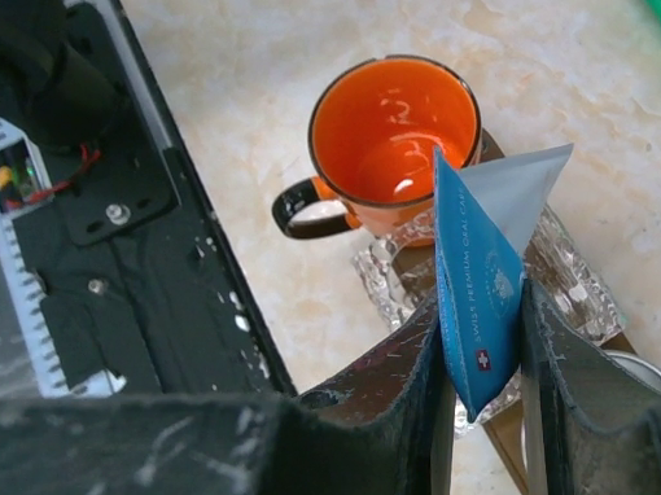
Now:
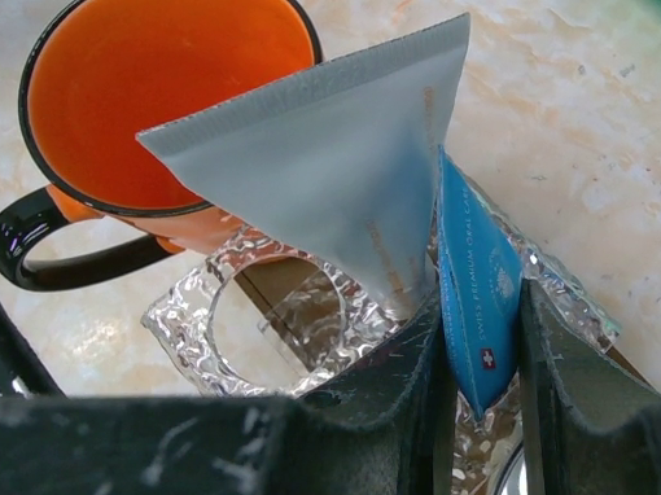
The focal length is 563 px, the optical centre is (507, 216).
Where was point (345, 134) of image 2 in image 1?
[513, 190]
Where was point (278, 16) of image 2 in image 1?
[456, 95]
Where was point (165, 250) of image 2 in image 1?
[350, 226]
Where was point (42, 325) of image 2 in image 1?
[251, 261]
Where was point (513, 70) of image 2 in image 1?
[598, 139]
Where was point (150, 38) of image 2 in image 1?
[376, 95]
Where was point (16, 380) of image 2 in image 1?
[232, 293]
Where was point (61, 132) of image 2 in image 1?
[324, 147]
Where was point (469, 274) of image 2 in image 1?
moved
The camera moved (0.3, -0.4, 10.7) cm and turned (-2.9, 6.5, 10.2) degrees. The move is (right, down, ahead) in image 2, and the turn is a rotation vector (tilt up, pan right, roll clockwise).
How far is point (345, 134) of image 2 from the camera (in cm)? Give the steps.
In image 1: (513, 190)
Lens distortion: small
With the camera's turn undone = (513, 190) rotated by (2.9, -6.5, -10.2) degrees = (442, 166)
Parallax in x = 442 - 345 = 97 px
Pixels from centre = 442 - 507 = -65 px
Depth = (focal length * move right - pixels from centre * move ahead) / parallax = (563 * 0.3 - (-65) * 10.7) / 97 = (168.9 - (-695.5)) / 97 = 864.4 / 97 = 8.9 cm
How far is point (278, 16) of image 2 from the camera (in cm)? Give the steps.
In image 1: (456, 95)
Lens distortion: small
With the camera's turn undone = (456, 95) rotated by (2.9, -6.5, -10.2) degrees = (366, 79)
Parallax in x = 366 - 278 = 88 px
Pixels from centre = 366 - 507 = -141 px
Depth = (focal length * move right - pixels from centre * move ahead) / parallax = (563 * 0.3 - (-141) * 10.7) / 88 = (168.9 - (-1508.7)) / 88 = 1677.6 / 88 = 19.1 cm
